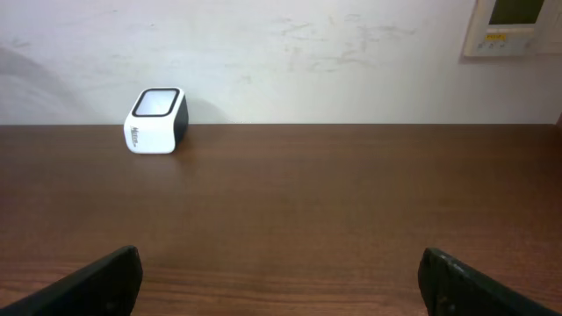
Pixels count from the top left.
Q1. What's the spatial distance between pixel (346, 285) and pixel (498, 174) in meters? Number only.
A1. 0.351

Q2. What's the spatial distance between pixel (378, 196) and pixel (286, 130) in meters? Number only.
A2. 0.264

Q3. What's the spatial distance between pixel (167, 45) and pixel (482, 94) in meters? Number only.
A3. 0.662

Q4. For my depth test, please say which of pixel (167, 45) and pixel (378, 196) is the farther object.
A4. pixel (167, 45)

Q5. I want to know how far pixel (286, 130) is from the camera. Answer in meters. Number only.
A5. 0.614

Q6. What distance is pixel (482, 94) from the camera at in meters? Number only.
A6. 0.597

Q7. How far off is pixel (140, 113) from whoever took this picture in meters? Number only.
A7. 0.516

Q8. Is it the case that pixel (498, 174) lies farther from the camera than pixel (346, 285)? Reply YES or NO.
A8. YES

